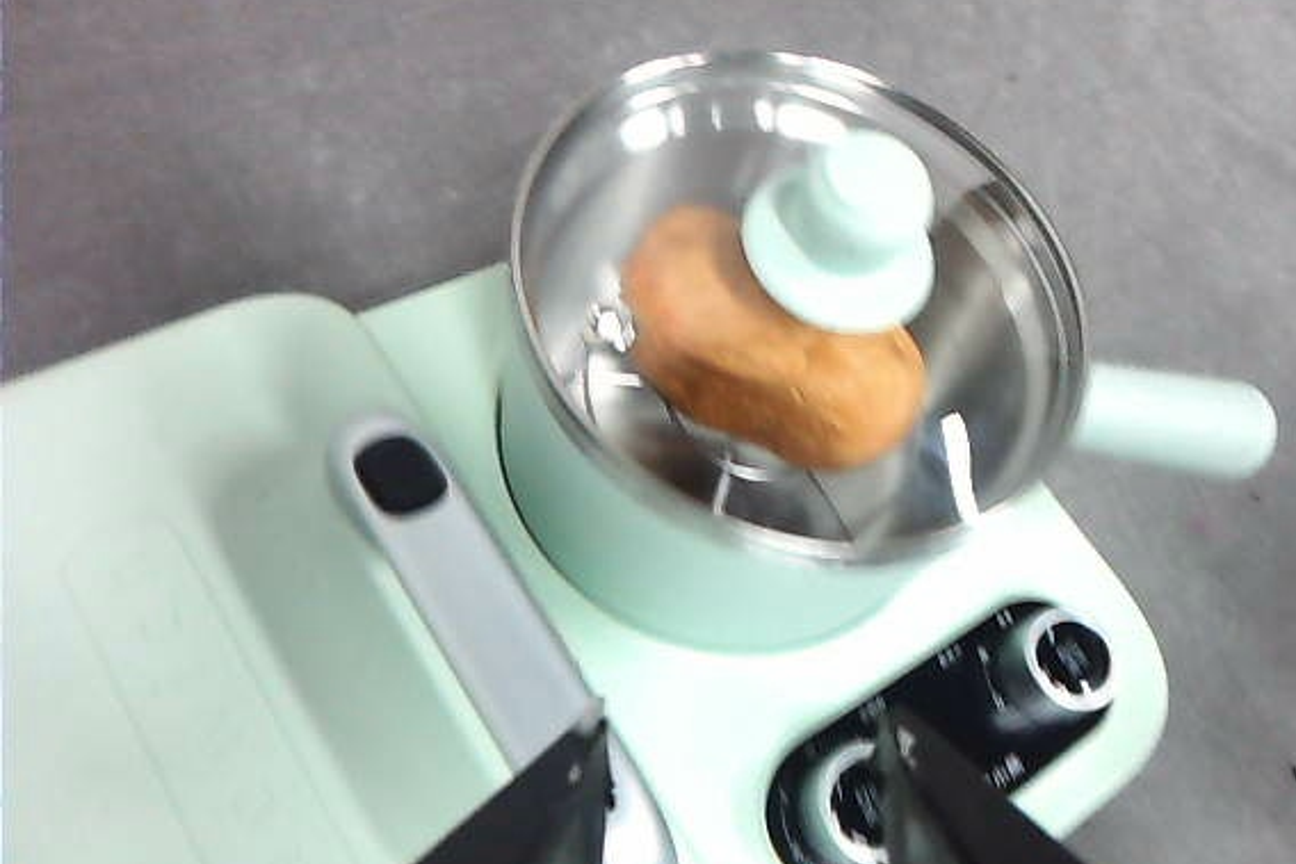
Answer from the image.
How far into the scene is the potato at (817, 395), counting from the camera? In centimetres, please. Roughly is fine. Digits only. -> 27
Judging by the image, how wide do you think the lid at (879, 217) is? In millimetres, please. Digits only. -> 157
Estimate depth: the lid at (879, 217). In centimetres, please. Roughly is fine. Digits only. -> 24
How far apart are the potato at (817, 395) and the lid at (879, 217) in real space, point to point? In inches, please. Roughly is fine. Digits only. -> 2
